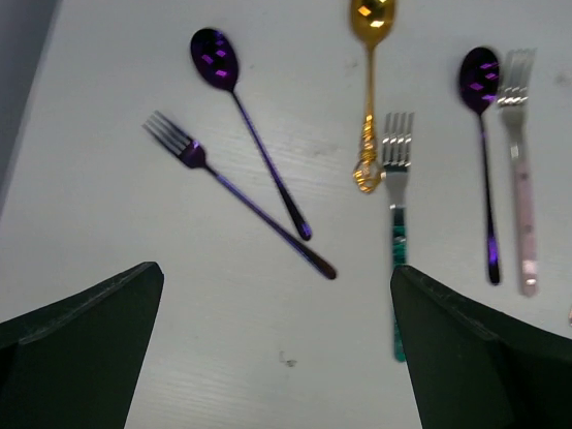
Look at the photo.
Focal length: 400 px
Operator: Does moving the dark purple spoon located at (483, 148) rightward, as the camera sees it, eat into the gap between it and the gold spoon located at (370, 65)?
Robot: no
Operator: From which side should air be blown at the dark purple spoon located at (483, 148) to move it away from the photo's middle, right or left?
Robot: left
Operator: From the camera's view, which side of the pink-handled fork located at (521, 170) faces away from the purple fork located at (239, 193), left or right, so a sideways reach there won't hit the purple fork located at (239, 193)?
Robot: right
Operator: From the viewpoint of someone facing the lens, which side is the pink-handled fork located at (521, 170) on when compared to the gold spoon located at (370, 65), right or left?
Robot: left
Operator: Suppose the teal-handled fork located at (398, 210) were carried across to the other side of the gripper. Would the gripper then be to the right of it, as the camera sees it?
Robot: yes
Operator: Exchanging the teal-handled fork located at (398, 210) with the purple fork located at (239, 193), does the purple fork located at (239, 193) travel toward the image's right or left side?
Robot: right
